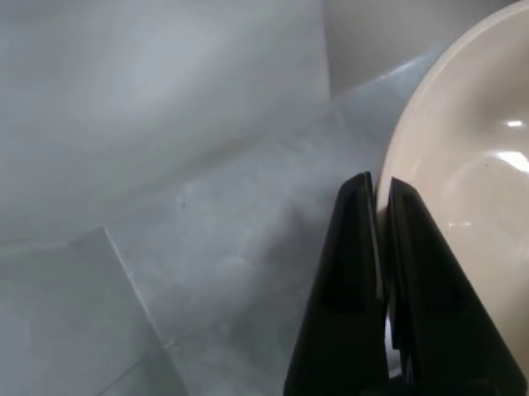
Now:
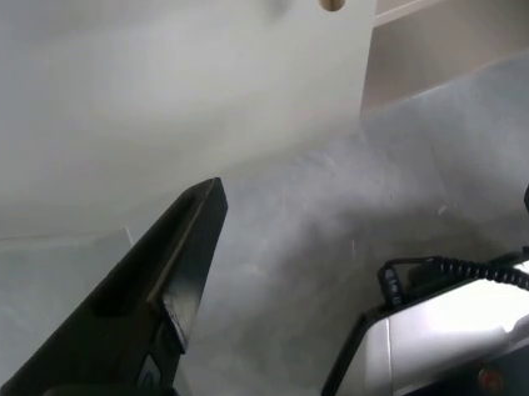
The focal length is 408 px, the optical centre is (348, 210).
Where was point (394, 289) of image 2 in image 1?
hidden
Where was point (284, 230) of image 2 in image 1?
[266, 219]
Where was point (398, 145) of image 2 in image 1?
[377, 125]
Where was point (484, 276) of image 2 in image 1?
moved
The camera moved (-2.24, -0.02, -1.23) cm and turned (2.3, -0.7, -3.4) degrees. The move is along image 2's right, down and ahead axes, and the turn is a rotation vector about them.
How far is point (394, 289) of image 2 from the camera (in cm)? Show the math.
Same point in image 1: hidden, so can't triangulate
Depth by eye ~ 52.3 cm
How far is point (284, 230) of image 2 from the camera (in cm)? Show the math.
Same point in image 1: (266, 219)
Lens distortion: small
With the camera's turn undone = (266, 219) rotated by (-2.3, 0.7, 3.4) degrees = (270, 231)
Shift in x = 270 - 284 = -14 px
Pixels from centre = 270 - 348 = -78 px
Depth = (focal length * move right - pixels from centre * move ahead) / shift = (408 * (-2.24) - (-78) * (-1.23)) / (-14) = (-913.92 - 95.94) / (-14) = -1009.86 / (-14) = 72.1 cm
